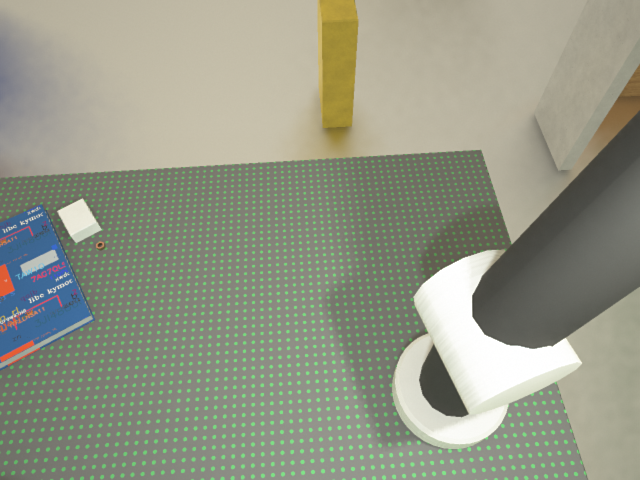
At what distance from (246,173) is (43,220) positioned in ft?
0.868

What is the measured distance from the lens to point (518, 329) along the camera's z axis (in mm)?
315

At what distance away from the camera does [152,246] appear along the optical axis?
0.621m

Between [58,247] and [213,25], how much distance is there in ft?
5.910

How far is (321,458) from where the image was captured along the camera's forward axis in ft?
1.599

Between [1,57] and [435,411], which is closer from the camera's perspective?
[435,411]

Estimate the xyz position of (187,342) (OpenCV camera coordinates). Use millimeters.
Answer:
(-149, 115, 553)

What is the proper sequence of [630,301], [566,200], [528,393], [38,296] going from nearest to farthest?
[566,200] < [528,393] < [38,296] < [630,301]

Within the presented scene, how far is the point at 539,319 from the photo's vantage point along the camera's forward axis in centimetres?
30.1

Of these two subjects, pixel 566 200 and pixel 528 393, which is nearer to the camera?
pixel 566 200

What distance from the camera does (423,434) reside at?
0.476m

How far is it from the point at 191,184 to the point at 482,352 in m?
0.469

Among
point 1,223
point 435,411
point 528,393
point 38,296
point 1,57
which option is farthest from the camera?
point 1,57

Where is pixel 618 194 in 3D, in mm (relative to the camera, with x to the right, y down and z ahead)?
(144, -22, 238)

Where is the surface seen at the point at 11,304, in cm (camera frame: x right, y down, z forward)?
(-35.3, 7.4, 56.4)

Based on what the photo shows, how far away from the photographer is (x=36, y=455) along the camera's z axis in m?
0.491

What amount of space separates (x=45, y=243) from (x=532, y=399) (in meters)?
0.591

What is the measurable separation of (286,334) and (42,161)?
1.548 m

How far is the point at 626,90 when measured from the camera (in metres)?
1.844

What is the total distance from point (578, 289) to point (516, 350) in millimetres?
70

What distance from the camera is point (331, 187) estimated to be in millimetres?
668

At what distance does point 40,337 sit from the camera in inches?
21.37
